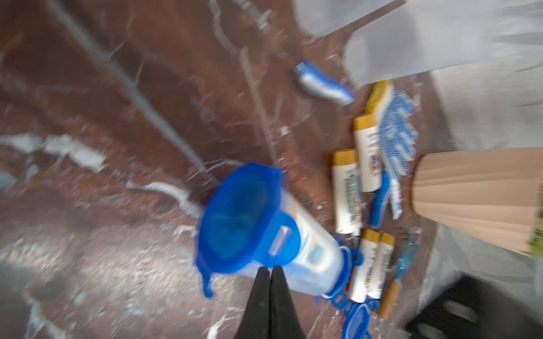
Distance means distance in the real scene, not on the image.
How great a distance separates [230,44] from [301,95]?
0.100 meters

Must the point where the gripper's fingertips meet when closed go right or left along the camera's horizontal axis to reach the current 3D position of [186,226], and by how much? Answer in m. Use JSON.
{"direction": "left", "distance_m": 0.078}

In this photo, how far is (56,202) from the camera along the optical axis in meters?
0.127

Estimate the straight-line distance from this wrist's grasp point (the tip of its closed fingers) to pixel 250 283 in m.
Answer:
0.153

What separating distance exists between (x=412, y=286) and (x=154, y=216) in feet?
2.380

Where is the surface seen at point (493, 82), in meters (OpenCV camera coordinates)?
(0.559, -0.203, 0.473)

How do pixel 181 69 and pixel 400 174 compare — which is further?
pixel 400 174

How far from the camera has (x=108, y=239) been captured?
14.5 centimetres

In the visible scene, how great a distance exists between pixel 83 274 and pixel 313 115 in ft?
0.872

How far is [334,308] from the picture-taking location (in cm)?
33.7

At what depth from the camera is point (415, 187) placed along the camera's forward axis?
46.7cm

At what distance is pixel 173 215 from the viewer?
169 millimetres

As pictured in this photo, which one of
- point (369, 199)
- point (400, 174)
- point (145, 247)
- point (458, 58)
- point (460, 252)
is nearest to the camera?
point (145, 247)

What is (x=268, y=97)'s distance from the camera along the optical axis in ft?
0.695

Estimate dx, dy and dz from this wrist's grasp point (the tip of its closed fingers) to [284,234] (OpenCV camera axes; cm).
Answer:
(0.9, -0.9, 3.2)

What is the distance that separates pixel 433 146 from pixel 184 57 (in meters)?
0.662

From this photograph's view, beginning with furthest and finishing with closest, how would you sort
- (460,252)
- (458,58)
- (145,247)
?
1. (460,252)
2. (458,58)
3. (145,247)

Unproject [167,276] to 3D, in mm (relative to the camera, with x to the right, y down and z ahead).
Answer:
(-93, 91, 172)

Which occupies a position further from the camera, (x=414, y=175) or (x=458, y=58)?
(x=414, y=175)

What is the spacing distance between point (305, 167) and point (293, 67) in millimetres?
117

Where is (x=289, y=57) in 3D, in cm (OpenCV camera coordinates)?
(2.3, -12.2, 22.2)

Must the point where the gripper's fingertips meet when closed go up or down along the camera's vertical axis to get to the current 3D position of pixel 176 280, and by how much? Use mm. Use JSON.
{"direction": "down", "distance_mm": 48}

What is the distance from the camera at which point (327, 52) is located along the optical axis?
25.6cm

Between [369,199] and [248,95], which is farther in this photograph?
[369,199]

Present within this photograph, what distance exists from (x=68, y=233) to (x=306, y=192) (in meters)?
0.233

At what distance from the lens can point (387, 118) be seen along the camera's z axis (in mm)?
355

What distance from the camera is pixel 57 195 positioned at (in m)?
0.127
